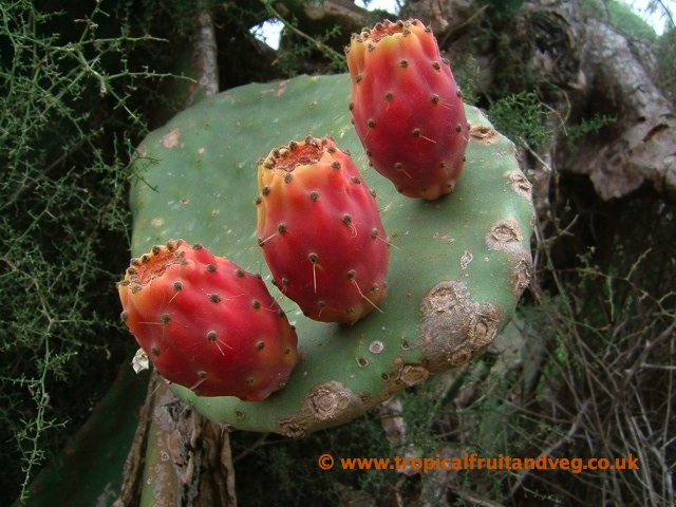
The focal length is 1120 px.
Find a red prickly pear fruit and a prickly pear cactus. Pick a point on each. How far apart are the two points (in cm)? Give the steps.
Red prickly pear fruit: pixel (321, 231), depth ≈ 43.4 cm
Prickly pear cactus: pixel (426, 249), depth ≈ 48.4 cm
Gap in the image plane ≈ 4.5 cm
Depth gap = 48.4 − 43.4 = 5.0 cm
Straight-line distance = √(gap in the image plane² + depth gap²) = √(4.5² + 5.0²) = 6.7 cm
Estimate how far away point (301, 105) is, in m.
0.65
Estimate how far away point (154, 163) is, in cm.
65.7
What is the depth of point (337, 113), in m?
0.61
